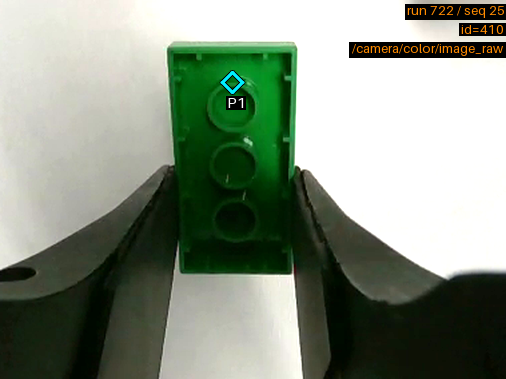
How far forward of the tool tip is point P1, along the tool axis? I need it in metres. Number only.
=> 0.007
